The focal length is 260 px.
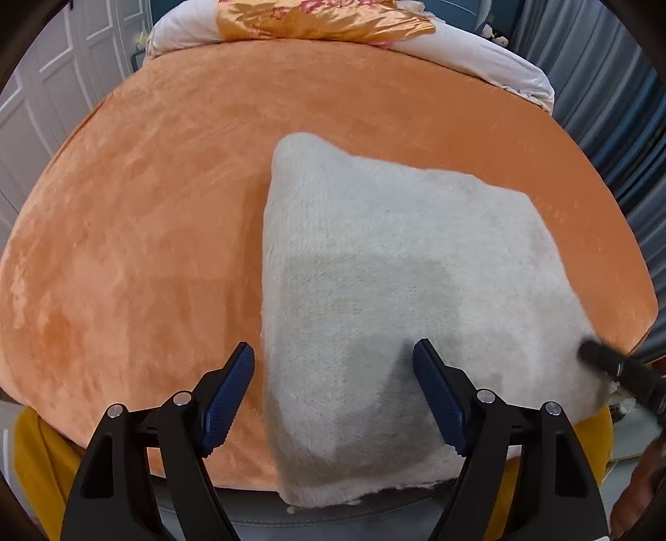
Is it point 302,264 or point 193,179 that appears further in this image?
point 193,179

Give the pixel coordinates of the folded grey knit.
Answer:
[396, 291]

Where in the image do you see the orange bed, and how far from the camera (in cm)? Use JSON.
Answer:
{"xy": [145, 229], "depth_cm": 19.5}

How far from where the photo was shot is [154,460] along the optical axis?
0.388ft

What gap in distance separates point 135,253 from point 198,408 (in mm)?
194

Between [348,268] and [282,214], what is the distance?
5.1 cm

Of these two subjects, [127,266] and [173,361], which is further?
[127,266]

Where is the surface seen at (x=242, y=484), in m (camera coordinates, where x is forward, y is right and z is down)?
(0.125, -0.064, 0.143)

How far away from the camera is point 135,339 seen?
0.504ft

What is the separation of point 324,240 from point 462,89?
68.9 centimetres

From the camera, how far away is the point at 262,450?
13.9 cm

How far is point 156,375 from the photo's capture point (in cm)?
14.7

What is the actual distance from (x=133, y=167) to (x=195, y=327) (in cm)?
25.3

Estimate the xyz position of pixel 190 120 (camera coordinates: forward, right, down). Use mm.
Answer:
(285, -217, -237)

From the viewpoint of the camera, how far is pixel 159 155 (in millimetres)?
246

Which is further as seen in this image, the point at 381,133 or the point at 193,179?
the point at 381,133

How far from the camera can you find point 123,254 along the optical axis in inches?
7.12

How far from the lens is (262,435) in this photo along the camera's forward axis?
14.4 cm

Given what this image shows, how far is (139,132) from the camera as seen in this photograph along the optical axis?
0.893 ft
